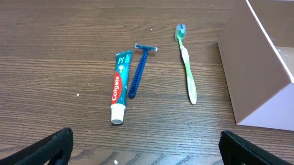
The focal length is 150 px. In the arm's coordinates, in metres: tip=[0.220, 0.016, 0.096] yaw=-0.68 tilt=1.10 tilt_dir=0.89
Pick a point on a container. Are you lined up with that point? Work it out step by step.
Container: at (257, 78)
Where the gripper would land, going straight down: (146, 163)
Error right in the image ~ 0.129 m
Error up in the image ~ 0.079 m
Image right, in the arm's axes = (cos(yaw), sin(yaw)) = (cos(-0.68), sin(-0.68)) = (0.778, -0.629)
Image up, in the arm's axes = (-sin(yaw), cos(yaw)) = (0.629, 0.778)
Move = error right * image right + error up * image up = 0.129 * (0.778, -0.629) + 0.079 * (0.629, 0.778) = (0.150, -0.020) m
Target = tip + move = (0.220, 0.016) + (0.150, -0.020) = (0.370, -0.004) m
Length of the move = sqrt(0.150**2 + (-0.020)**2) = 0.151 m
Lined up (within 0.02 m)? 0.151 >= 0.02, so no
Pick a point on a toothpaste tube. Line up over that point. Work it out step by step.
Toothpaste tube: at (118, 89)
Where the gripper would land, going straight down: (146, 163)
Error right in the image ~ -0.042 m
Error up in the image ~ 0.093 m
Image right, in the arm's axes = (cos(yaw), sin(yaw)) = (cos(-0.68), sin(-0.68)) = (0.778, -0.629)
Image up, in the arm's axes = (-sin(yaw), cos(yaw)) = (0.629, 0.778)
Move = error right * image right + error up * image up = -0.042 * (0.778, -0.629) + 0.093 * (0.629, 0.778) = (0.026, 0.099) m
Target = tip + move = (0.220, 0.016) + (0.026, 0.099) = (0.246, 0.115) m
Length of the move = sqrt(0.026**2 + 0.099**2) = 0.102 m
Lined up before moving (within 0.02 m)? 0.102 >= 0.02, so no
